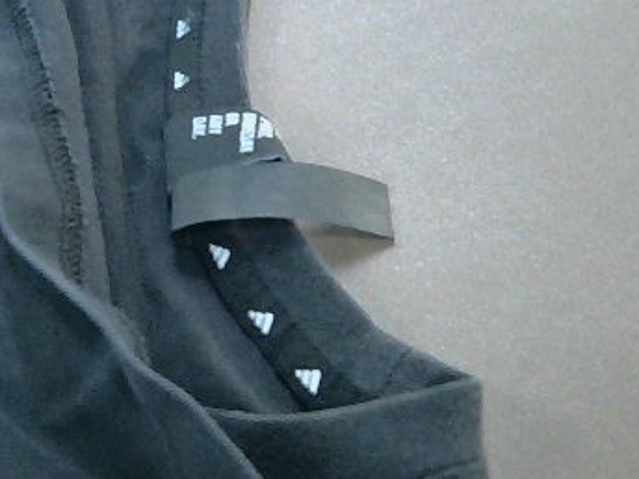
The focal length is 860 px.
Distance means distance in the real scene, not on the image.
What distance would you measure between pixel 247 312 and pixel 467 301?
0.162 feet

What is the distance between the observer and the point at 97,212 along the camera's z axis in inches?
8.17

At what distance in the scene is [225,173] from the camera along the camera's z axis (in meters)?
0.21

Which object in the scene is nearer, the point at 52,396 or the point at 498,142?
the point at 52,396

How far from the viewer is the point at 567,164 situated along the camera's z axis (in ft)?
0.70

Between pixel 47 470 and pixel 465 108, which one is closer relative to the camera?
pixel 47 470

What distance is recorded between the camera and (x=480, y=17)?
240 millimetres

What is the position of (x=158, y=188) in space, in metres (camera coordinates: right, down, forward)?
(-0.041, -0.013, 0.216)

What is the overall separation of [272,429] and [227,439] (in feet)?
0.03

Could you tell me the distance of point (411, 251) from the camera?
0.671 ft

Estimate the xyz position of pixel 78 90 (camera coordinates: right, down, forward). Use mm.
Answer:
(-64, -40, 225)

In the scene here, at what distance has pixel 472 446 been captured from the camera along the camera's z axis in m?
0.17

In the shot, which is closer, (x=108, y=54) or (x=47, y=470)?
(x=47, y=470)

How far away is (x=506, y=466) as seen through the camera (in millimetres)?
177

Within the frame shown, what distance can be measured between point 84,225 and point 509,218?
0.10m

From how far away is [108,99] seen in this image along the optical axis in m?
0.23

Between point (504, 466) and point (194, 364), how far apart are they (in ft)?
0.22

